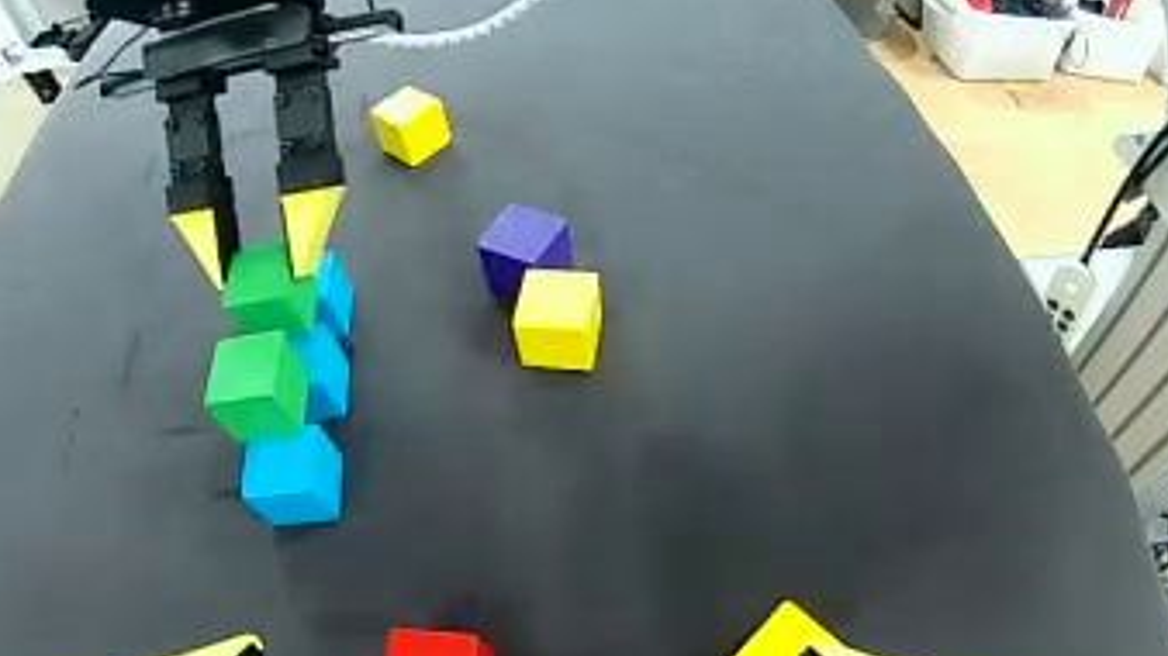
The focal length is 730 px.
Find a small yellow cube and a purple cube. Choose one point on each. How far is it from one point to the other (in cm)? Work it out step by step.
Small yellow cube: pixel (558, 302), depth ≈ 29.2 cm
Purple cube: pixel (530, 239), depth ≈ 31.2 cm
Difference across the image ≈ 3.2 cm
Depth difference = 31.2 - 29.2 = 2.0 cm
Total distance = √(difference across the image² + depth difference²) = √(3.2² + 2.0²) = 3.8 cm
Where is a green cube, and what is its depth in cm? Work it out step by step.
Position in the image: (260, 378)
Edges: (255, 336), (255, 440)
Span in the image = 440 - 336 = 104 px
True span ≈ 3.9 cm
Depth = focal length · true span / span in the image = 730 · 3.9 / 104 = 27.4 cm
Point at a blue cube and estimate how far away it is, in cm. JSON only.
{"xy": [292, 474], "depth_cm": 26.6}
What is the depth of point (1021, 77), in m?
1.530
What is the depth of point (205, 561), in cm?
28.3
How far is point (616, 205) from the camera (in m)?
0.361
